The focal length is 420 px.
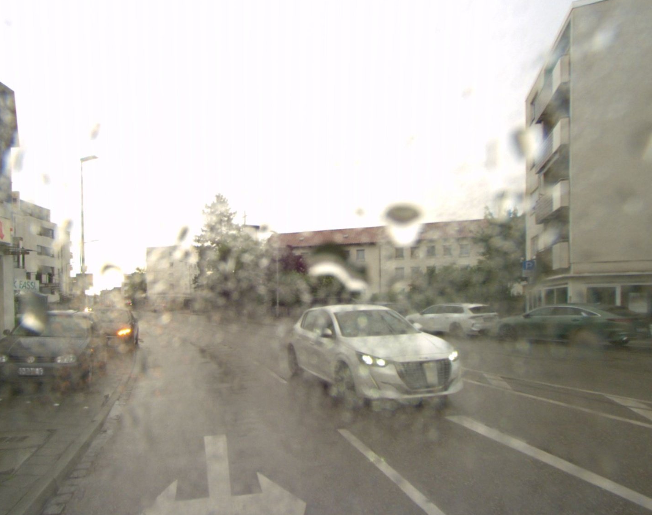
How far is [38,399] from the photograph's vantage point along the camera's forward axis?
20.9ft

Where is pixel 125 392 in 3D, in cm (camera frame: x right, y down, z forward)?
(-396, 264, 744)

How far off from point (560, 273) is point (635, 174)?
504 centimetres

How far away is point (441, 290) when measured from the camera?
122 feet

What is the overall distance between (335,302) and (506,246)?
13708mm

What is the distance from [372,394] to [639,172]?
64.5 ft

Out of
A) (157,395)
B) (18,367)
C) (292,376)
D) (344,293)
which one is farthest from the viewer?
(344,293)

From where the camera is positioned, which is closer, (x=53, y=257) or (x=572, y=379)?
(x=572, y=379)

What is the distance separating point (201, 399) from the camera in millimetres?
6854

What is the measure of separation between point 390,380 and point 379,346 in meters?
0.78

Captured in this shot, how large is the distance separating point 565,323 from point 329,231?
4847cm

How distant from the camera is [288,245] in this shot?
51.0 m

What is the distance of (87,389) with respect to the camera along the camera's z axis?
22.4 ft

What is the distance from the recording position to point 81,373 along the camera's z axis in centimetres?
652

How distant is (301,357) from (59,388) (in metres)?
4.38

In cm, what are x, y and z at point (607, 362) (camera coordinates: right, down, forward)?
(707, 281, 1206)

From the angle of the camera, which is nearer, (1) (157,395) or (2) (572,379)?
(1) (157,395)

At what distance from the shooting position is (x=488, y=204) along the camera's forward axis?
37.6m

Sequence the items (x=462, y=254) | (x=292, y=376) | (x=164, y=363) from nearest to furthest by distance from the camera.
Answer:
1. (x=292, y=376)
2. (x=164, y=363)
3. (x=462, y=254)

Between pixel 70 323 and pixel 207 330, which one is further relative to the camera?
pixel 207 330

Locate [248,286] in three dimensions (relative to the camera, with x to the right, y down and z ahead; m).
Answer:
(-9.42, 3.45, 48.45)

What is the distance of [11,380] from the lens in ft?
19.0

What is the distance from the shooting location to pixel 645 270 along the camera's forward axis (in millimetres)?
20244
